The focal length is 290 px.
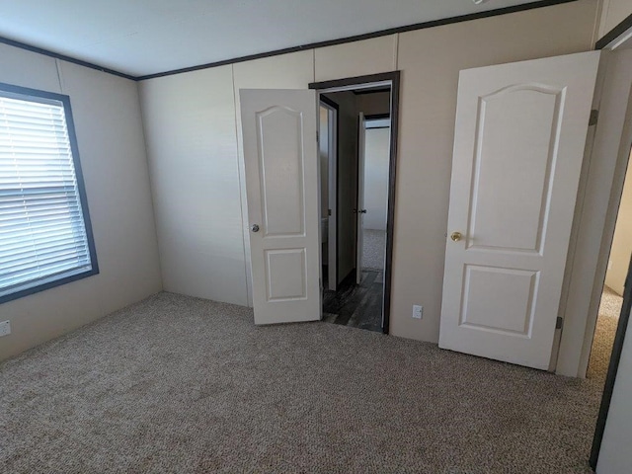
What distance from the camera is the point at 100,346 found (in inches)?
100

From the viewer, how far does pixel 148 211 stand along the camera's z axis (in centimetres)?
347

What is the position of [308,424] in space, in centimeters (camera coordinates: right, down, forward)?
(-4, 109, 171)

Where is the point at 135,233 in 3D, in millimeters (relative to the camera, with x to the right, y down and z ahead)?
(-2052, -39, 3338)

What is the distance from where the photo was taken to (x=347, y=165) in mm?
3768

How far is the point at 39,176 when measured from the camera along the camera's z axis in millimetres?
2521

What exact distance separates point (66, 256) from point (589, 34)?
14.3ft

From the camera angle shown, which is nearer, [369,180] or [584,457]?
[584,457]

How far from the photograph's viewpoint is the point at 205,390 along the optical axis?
6.52 ft

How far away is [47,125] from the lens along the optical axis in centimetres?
256

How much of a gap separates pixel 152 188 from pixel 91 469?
2.75 m

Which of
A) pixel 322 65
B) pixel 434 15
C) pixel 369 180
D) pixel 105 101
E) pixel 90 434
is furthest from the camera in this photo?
pixel 369 180

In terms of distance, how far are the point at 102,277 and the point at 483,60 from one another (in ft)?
12.7

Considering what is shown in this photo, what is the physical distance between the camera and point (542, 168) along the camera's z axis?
1881 mm

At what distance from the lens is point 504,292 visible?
2115 mm

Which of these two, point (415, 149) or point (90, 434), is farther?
point (415, 149)

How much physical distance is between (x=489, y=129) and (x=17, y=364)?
3910 millimetres

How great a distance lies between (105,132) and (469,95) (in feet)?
10.9

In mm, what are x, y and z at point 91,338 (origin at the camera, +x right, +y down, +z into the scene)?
(-2046, 922, 2670)

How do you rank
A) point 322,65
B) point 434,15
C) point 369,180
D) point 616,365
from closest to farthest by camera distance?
point 616,365
point 434,15
point 322,65
point 369,180

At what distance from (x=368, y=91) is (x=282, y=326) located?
3.23 meters

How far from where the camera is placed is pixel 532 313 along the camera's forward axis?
2062 millimetres
